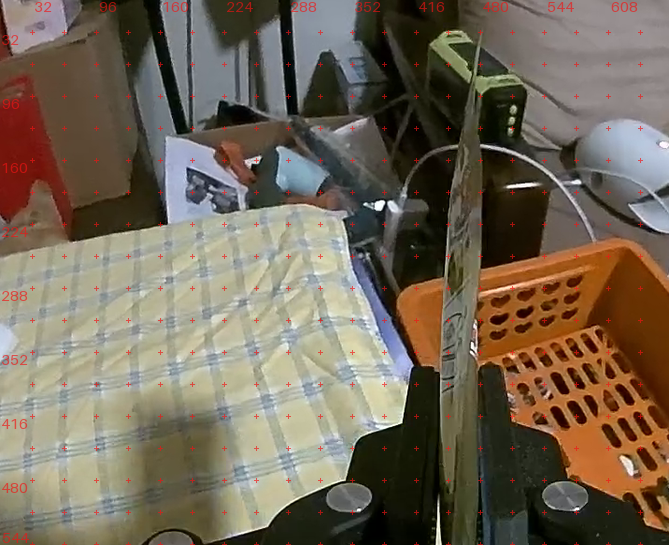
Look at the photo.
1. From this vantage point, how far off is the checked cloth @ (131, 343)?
0.410 meters
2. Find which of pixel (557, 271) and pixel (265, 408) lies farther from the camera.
Pixel (557, 271)
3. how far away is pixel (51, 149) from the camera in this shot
0.766 meters
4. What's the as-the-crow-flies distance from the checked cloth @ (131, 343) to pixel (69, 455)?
0.100 meters
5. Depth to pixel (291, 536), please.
0.073 meters
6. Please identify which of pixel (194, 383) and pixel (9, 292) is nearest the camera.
Pixel (194, 383)
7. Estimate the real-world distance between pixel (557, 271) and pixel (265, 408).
0.286 meters
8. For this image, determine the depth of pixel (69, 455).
0.339 meters
